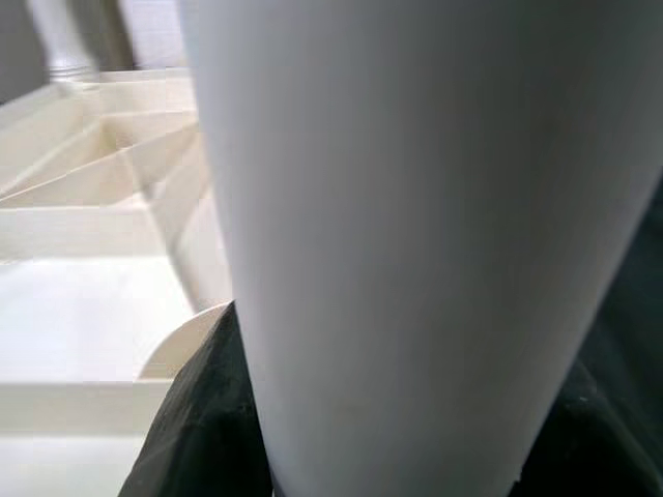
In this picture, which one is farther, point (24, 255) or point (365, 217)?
point (24, 255)

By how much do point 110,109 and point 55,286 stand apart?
267mm

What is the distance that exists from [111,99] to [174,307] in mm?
331

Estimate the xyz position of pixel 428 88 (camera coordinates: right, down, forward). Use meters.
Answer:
(0.010, -0.015, 0.041)

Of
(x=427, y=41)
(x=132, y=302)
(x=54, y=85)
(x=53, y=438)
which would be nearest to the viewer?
(x=427, y=41)

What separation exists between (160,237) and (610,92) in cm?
22.7

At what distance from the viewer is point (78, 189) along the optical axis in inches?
11.41

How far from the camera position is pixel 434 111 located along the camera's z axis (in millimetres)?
42

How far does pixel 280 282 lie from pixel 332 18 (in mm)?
32

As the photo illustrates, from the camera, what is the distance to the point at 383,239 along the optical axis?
4.8 cm

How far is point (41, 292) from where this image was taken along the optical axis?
220 millimetres

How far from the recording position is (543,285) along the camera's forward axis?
0.170 ft

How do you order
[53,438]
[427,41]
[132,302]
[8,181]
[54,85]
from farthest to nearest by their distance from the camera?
[54,85] > [8,181] > [132,302] > [53,438] > [427,41]

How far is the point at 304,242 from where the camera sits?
51 mm

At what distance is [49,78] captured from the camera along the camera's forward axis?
45.4 centimetres

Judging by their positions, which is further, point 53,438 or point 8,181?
point 8,181

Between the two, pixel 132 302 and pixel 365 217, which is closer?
pixel 365 217

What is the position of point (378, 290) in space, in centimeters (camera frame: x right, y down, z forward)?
(0.6, 0.6, 5.1)

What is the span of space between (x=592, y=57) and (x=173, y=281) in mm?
209

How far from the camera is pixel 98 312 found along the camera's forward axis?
0.665ft

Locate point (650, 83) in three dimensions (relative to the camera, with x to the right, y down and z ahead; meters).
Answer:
(0.033, -0.017, 0.043)

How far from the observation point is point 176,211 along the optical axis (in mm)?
263
